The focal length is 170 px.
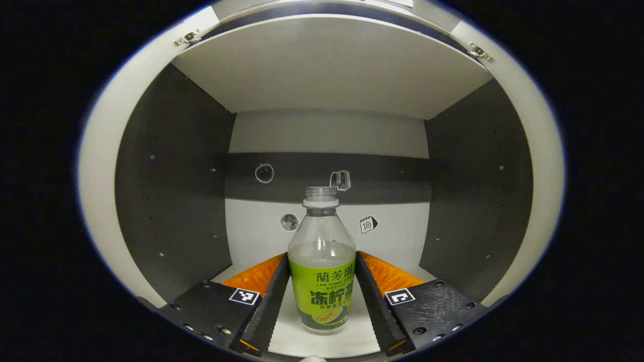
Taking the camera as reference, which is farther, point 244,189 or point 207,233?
point 244,189

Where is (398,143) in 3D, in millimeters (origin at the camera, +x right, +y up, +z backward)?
(181, 103, -357)

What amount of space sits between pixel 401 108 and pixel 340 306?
1.333 feet

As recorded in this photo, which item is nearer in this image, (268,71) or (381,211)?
(268,71)

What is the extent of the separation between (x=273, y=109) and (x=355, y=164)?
23.4 cm

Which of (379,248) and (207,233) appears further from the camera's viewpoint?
(379,248)

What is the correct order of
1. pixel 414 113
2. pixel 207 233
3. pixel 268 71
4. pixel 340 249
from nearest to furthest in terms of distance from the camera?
pixel 340 249 < pixel 268 71 < pixel 207 233 < pixel 414 113

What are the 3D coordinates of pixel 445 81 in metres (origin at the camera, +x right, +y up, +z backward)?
(0.207, 0.195, -0.166)

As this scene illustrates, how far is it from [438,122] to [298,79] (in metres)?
0.320

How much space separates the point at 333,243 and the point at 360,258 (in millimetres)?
35

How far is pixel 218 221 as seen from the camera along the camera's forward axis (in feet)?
0.997

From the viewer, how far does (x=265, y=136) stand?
345 mm

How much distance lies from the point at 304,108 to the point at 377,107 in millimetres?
161

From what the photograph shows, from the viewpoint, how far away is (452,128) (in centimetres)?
24.5

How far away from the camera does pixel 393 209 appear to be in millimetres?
346

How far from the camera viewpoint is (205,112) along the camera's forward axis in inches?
9.14

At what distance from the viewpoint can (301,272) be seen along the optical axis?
4.46 inches

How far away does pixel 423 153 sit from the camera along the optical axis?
35.6 centimetres

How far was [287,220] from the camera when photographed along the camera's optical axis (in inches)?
13.24

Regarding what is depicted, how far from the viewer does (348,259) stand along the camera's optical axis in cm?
11.7

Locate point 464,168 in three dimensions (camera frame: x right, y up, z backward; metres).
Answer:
(0.264, 0.027, -0.222)

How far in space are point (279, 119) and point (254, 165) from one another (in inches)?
5.21

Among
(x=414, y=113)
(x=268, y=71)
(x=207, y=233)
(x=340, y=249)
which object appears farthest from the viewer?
(x=414, y=113)
